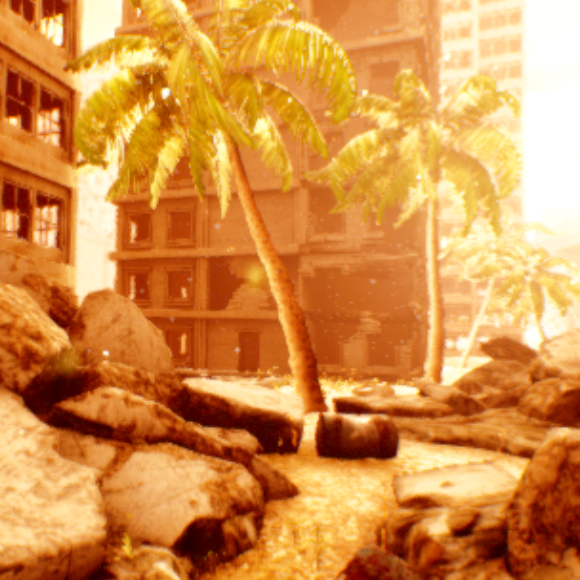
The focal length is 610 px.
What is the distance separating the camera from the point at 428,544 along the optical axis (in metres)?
4.53

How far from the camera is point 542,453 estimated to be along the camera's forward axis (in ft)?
15.0

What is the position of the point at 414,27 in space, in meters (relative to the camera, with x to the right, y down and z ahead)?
(5.24, -11.68, 29.36)

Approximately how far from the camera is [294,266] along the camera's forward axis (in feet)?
114

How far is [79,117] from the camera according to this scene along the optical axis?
1405 cm

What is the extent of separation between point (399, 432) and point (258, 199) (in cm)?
2264

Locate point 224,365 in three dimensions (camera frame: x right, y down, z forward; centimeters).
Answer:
(-345, 379, 3028)

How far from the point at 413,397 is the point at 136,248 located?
24.3 m

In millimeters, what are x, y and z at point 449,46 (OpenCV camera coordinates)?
(16169, -25931, 70954)

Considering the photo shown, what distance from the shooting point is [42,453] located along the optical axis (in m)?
4.65

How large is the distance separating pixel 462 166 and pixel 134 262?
696 inches

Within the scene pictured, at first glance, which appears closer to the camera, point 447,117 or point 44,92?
point 44,92

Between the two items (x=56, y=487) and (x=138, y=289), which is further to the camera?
(x=138, y=289)

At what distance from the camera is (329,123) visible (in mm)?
29939

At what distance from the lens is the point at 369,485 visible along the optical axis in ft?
21.0

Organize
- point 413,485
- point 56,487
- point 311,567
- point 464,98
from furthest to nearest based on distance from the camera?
1. point 464,98
2. point 413,485
3. point 311,567
4. point 56,487

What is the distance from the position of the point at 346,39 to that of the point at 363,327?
68.9 feet

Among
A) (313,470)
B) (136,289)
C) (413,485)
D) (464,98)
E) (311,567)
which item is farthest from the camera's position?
(136,289)

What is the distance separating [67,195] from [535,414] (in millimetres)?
13721

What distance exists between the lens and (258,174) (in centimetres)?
3064

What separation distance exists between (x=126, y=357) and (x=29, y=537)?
6.67 m

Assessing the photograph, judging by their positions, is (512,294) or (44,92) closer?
(44,92)

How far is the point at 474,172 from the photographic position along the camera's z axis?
68.4ft
